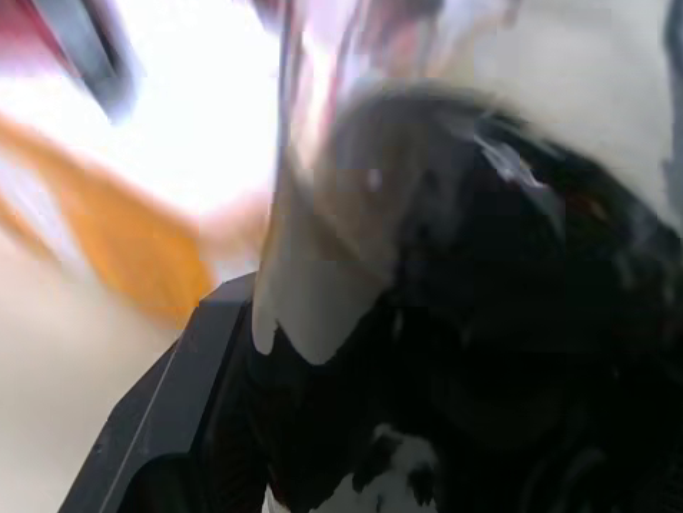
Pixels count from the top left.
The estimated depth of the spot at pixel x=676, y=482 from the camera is 6.5 cm.
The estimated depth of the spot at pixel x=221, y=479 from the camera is 6.5 cm.
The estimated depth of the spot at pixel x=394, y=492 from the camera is 6.1 cm.
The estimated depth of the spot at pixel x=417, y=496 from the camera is 6.0 cm.
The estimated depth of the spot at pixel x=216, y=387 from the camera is 6.6 cm.
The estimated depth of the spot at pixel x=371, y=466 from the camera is 6.0 cm.
